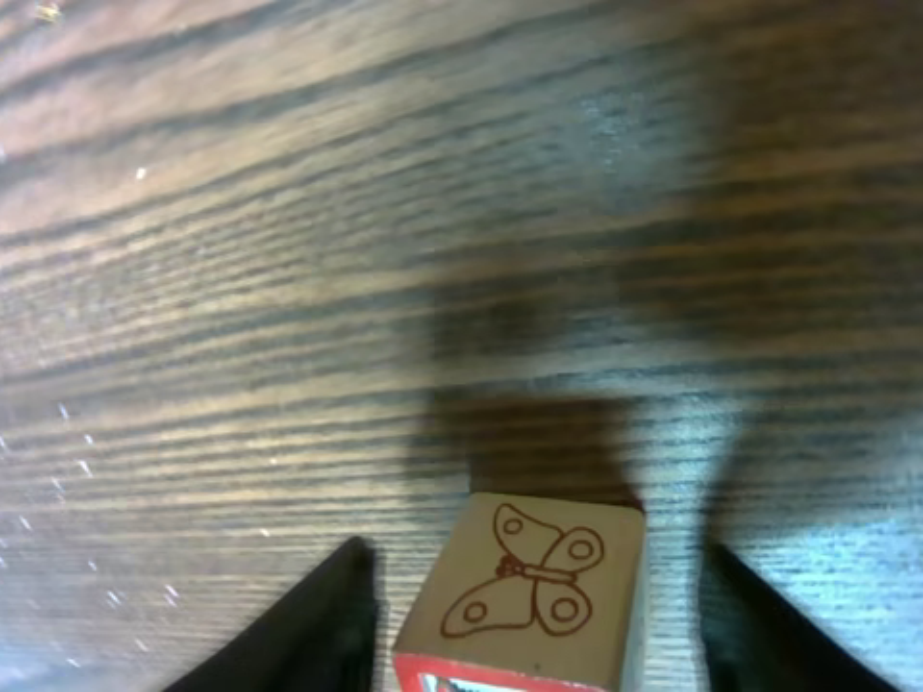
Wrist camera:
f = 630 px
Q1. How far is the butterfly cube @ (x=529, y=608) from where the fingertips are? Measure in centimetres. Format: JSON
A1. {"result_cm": 1.2}

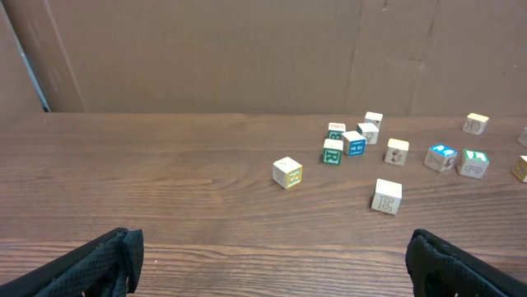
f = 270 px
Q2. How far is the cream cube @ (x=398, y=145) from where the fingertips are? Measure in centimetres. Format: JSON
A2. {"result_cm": 40.3}

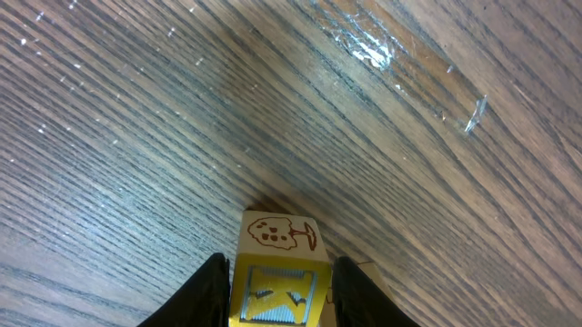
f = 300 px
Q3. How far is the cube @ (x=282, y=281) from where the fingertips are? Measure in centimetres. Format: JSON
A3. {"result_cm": 0.6}

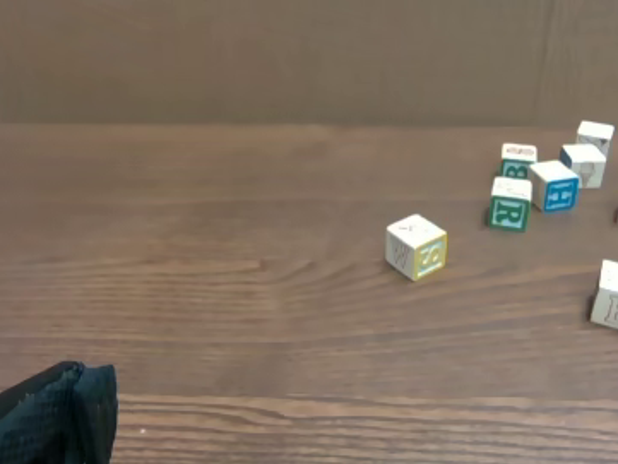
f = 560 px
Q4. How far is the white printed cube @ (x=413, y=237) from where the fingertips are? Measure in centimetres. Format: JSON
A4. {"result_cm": 28.6}

